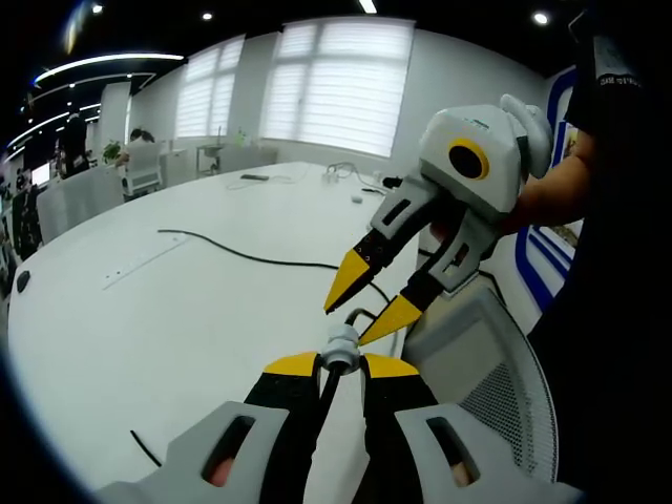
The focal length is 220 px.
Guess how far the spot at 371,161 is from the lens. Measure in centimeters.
It's about 233.9 centimeters away.
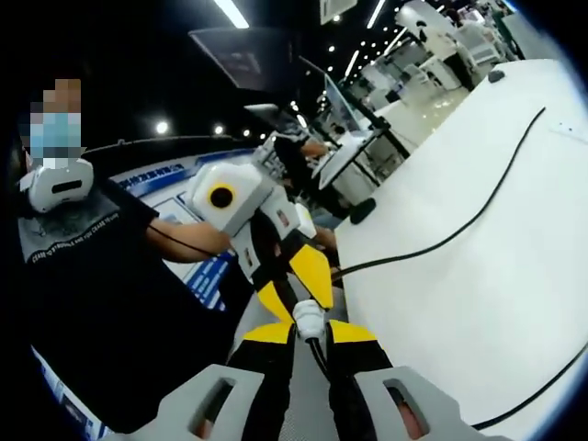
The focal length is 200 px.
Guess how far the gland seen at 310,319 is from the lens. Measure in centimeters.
It's about 11.8 centimeters away.
